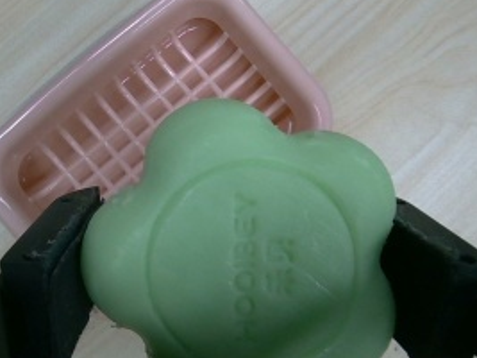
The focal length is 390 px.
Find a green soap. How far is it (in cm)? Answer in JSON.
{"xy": [233, 247], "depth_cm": 7.0}
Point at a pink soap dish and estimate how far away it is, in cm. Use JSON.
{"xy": [197, 51], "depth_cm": 16.5}
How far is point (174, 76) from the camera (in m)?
0.165
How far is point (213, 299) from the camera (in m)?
0.072
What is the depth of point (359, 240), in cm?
7.3
